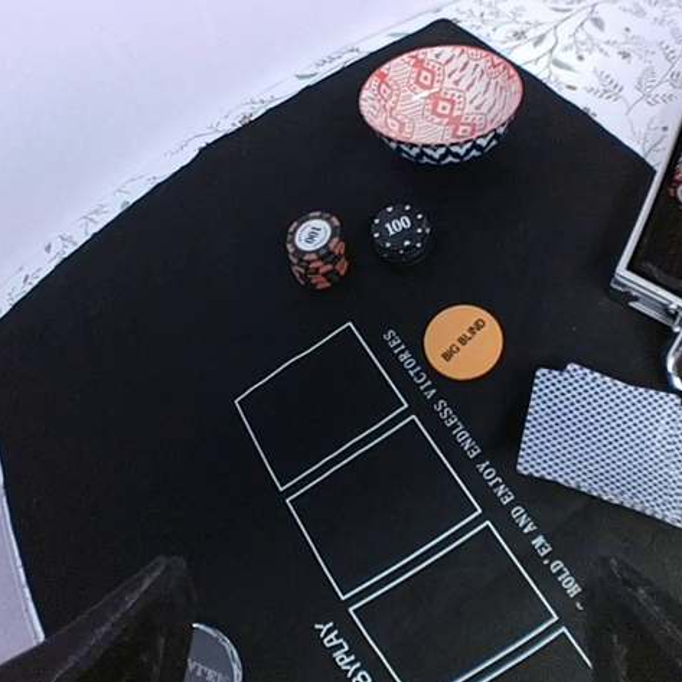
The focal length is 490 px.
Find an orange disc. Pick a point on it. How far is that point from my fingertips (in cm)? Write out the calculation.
Where the fingertips would meet: pixel (388, 589), depth ≈ 9.4 cm
Orange disc: pixel (463, 342), depth ≈ 30.1 cm
Ahead = object depth − fingertip depth = 30.1 − 9.4 = 20.7 cm
Right of the fingertips ≈ 4.7 cm
Down from the fingertips ≈ -5.1 cm
Distance = √(ahead² + right² + down²) = √(20.7² + 4.7² + (-5.1)²) = 21.8 cm
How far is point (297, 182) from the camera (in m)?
0.385
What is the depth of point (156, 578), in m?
0.085
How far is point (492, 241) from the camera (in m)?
0.326
